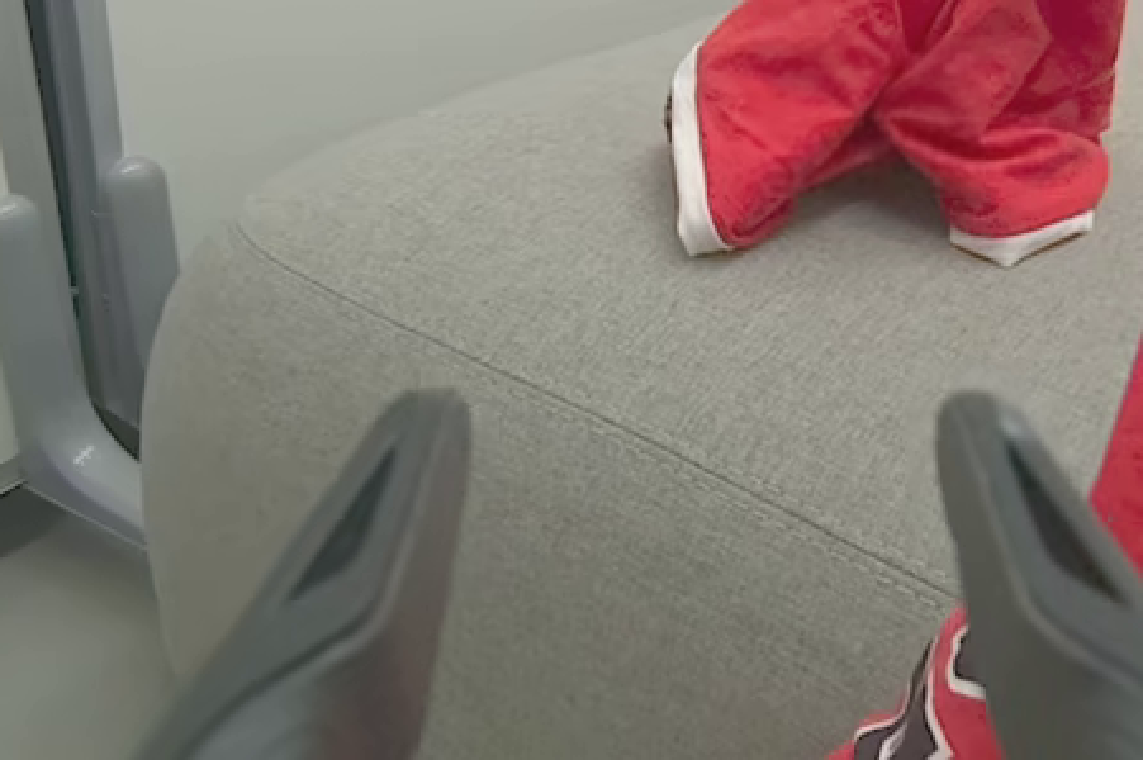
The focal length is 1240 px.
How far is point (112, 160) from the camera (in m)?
0.724
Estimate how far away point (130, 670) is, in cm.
70.7
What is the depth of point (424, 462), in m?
0.094
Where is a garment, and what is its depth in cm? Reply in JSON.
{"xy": [916, 46], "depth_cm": 44.4}
